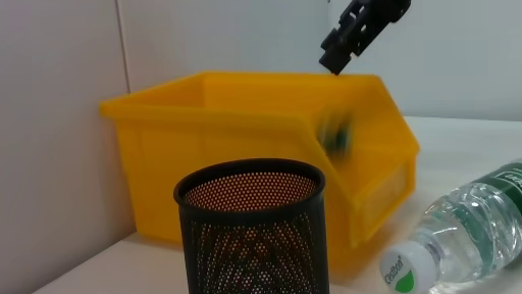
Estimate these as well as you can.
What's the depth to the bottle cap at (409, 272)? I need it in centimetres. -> Approximately 37.0cm
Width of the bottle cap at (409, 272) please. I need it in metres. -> Approximately 0.033m
